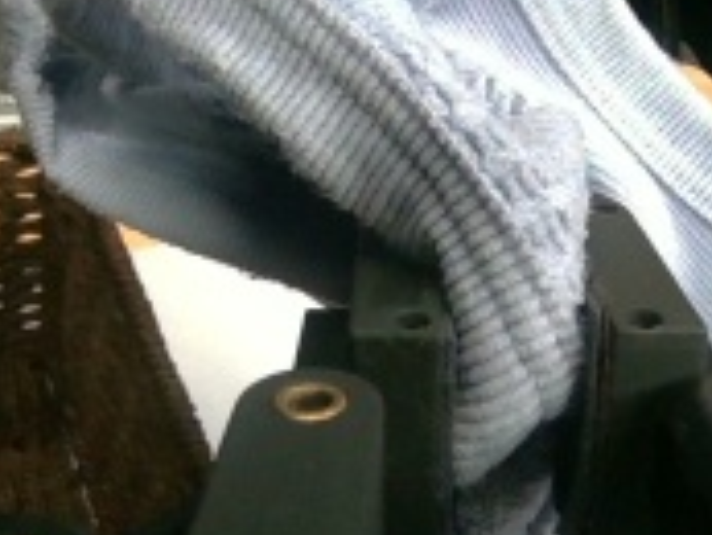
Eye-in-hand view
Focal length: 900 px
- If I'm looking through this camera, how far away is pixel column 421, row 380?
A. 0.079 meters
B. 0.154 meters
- A
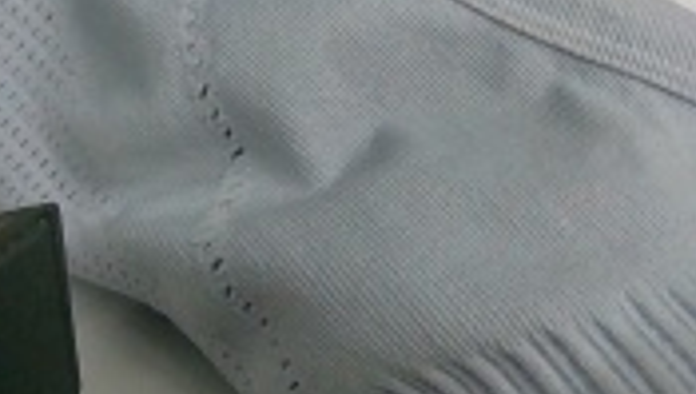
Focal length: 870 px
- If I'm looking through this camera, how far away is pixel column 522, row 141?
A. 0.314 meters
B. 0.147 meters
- B
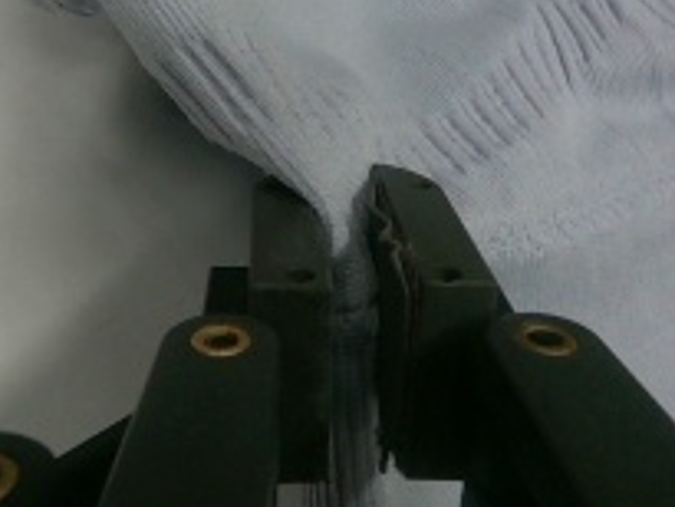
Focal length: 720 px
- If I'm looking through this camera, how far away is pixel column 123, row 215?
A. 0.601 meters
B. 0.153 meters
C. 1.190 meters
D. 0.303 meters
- B
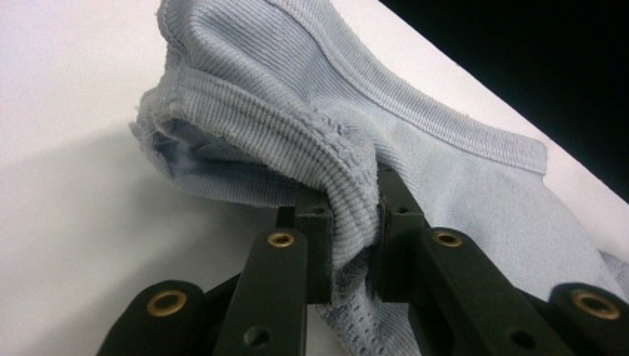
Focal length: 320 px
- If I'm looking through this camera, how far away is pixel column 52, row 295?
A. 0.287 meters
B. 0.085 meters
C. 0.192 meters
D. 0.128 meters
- D
